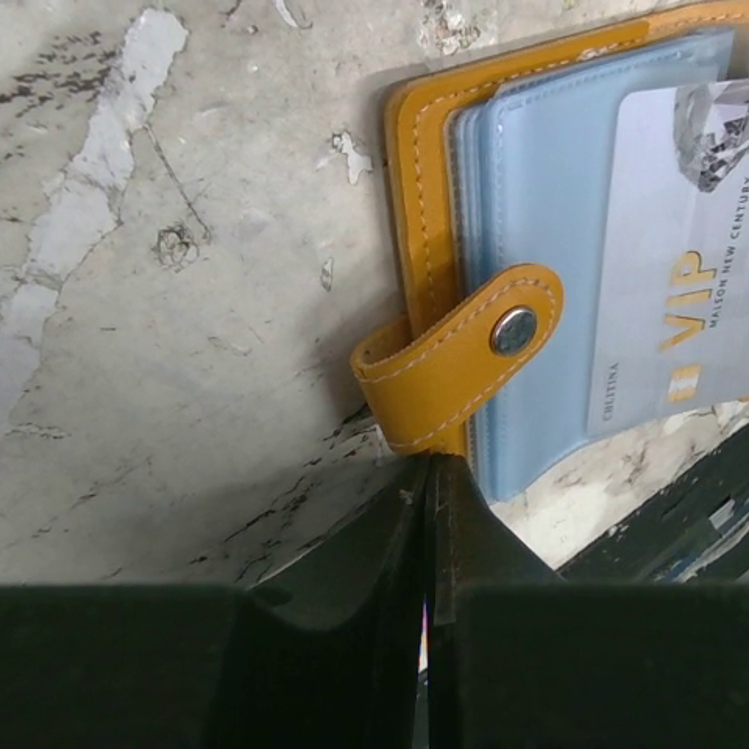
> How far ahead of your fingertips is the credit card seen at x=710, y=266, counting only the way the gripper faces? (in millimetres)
Roughly 38 mm ahead of the tips.
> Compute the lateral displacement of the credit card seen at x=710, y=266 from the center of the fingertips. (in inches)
Just about 2.5 in right.
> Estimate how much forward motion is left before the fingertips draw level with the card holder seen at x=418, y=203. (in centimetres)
Still 1.1 cm.
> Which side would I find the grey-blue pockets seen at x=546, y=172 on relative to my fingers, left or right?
Right, I think.
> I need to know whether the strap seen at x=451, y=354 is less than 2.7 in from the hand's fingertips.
yes
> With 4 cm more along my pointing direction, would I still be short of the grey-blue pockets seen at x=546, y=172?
no
